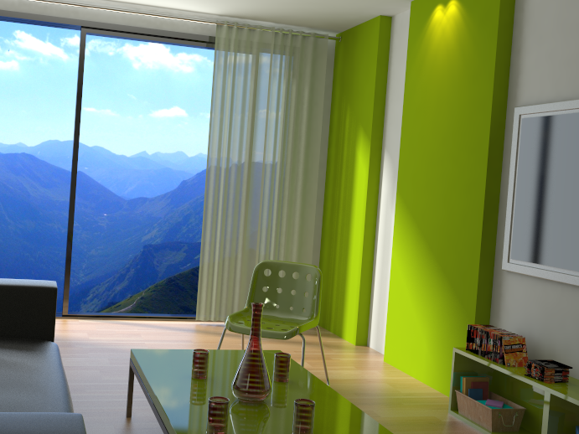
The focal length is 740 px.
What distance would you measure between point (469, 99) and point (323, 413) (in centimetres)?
246

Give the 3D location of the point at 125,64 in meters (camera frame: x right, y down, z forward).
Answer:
(-2.73, -2.53, 12.15)

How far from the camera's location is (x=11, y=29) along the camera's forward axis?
11.5 meters

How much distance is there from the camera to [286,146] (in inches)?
258

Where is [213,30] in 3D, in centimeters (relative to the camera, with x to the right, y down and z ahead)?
(-66, -161, 637)

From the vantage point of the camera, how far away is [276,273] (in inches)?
185

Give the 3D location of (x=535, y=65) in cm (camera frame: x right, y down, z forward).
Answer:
(137, -85, 424)

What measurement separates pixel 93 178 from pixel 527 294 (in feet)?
30.1

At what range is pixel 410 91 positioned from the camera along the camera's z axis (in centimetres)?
538

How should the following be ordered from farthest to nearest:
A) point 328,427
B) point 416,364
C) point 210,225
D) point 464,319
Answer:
point 210,225, point 416,364, point 464,319, point 328,427

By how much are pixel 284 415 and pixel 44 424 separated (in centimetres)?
132

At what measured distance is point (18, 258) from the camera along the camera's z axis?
38.6ft

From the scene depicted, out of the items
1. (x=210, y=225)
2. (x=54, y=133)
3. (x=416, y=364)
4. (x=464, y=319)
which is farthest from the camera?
(x=54, y=133)

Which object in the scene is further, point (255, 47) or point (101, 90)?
point (101, 90)

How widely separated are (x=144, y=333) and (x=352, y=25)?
3089 millimetres

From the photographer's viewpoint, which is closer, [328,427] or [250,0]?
[328,427]

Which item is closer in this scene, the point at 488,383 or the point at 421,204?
the point at 488,383

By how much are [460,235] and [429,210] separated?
42 cm

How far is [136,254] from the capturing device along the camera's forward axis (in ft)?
40.6

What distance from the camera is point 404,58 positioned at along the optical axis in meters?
5.71

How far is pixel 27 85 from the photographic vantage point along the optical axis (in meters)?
11.6

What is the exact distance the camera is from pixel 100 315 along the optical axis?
6.24m

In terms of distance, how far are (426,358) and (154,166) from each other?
8206mm
